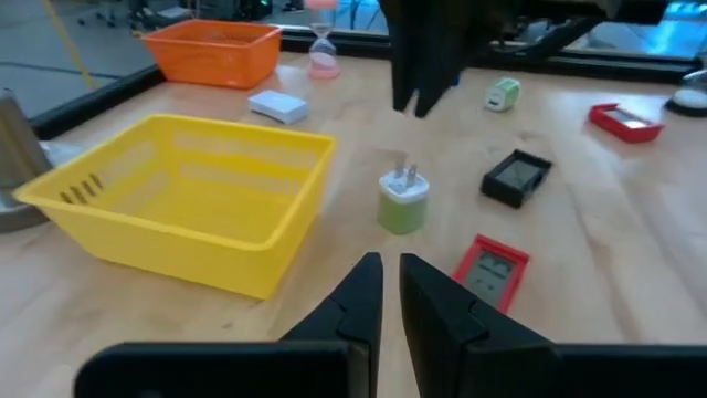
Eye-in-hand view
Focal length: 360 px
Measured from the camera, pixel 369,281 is 84mm away.
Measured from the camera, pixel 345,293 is 77mm away.
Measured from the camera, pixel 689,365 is 35mm away.
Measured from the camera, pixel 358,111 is 415mm away.
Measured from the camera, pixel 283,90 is 466mm away.
